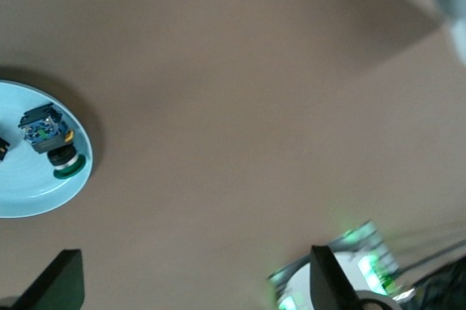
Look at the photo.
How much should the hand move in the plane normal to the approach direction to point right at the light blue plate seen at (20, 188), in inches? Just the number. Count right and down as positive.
[-9.2, 2.3]
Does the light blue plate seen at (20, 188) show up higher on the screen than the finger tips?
yes
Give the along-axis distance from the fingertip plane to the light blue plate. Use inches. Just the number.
11.4
